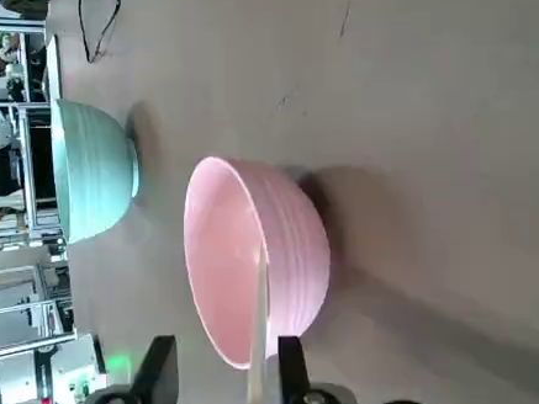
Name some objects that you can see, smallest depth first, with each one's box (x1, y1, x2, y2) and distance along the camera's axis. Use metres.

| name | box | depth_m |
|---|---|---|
| pink bowl | [184, 158, 329, 370] | 0.317 |
| light green bowl | [51, 100, 139, 244] | 0.588 |

